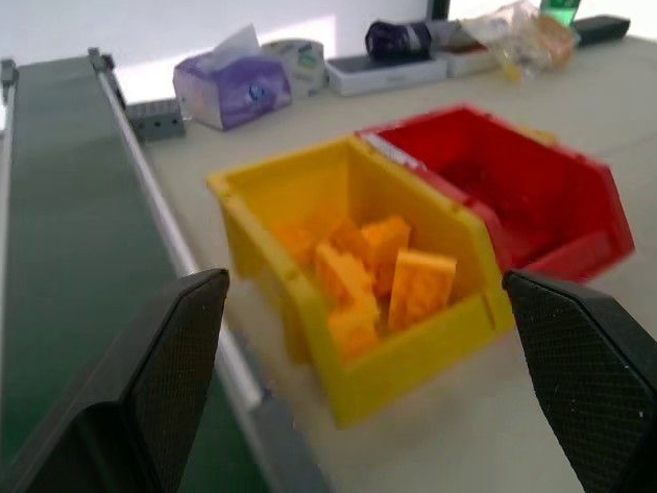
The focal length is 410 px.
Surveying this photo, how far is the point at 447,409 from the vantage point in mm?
231

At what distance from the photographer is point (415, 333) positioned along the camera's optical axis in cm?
21.7

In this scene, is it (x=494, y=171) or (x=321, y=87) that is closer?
(x=494, y=171)

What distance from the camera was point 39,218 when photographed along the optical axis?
243mm

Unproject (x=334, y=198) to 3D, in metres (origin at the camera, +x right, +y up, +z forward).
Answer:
(0.005, 0.038, 0.328)

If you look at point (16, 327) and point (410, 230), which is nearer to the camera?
point (16, 327)

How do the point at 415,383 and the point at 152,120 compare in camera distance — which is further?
the point at 152,120

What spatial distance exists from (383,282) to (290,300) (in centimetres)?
8.3

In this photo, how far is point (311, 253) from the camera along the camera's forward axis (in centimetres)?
29.5

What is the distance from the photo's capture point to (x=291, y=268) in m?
0.20

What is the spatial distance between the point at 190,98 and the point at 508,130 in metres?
0.38

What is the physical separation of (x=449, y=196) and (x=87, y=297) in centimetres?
20.1

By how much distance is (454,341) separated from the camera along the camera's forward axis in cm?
22.6

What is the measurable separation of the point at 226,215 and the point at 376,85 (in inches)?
16.91

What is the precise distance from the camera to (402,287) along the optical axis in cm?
22.9

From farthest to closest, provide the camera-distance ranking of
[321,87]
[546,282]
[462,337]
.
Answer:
1. [321,87]
2. [462,337]
3. [546,282]

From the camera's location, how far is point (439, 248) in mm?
255

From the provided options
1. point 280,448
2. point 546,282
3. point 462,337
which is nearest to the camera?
point 546,282

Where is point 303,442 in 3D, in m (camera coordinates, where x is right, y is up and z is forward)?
(-0.008, -0.065, 0.136)

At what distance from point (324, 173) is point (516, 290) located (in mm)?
233

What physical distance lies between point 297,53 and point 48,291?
1.595ft

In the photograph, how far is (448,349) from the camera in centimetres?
22.4

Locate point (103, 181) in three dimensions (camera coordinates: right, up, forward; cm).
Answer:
(-15.2, 4.4, 27.7)
